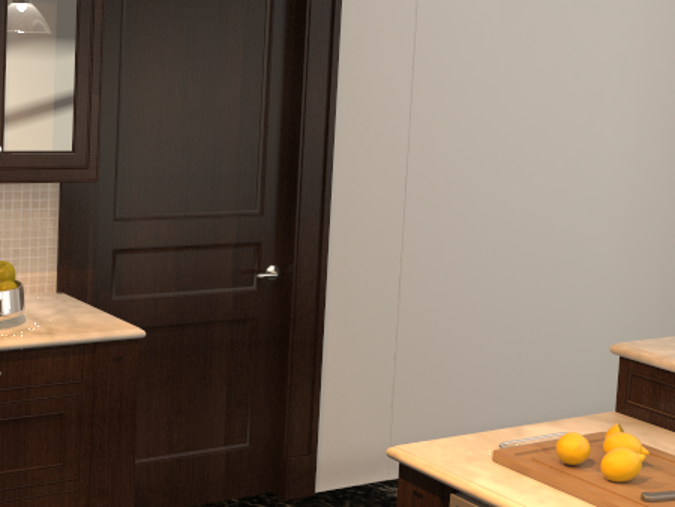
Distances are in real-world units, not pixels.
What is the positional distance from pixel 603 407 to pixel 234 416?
2.02 meters

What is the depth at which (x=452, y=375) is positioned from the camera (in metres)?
5.82

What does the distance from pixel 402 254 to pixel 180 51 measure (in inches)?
51.8

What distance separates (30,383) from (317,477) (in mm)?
1784

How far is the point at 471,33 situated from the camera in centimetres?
558

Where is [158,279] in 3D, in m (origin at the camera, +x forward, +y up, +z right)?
(5.00, -0.10, -0.68)

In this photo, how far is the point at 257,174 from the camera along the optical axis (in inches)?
204

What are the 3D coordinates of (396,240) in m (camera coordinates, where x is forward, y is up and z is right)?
(5.53, 0.06, 0.24)

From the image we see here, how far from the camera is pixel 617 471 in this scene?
9.42 ft

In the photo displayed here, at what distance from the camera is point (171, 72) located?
4892 mm

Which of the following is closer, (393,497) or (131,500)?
(131,500)

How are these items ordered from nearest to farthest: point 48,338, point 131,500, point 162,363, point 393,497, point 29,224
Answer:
point 48,338
point 131,500
point 29,224
point 162,363
point 393,497

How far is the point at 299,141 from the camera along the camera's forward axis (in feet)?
17.0

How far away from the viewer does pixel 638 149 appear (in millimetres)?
6281

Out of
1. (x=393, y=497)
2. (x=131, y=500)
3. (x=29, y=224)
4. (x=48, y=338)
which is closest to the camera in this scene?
(x=48, y=338)

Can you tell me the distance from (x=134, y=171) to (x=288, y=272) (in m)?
0.78

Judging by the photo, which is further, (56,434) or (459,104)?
(459,104)

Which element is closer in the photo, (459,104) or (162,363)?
(162,363)

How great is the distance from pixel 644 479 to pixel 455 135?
9.39 ft

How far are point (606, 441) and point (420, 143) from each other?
105 inches

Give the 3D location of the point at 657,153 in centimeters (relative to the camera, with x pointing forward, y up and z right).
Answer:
(636, 48, 152)

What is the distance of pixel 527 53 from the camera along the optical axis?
5778mm

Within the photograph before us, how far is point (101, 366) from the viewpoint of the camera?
4.13 meters
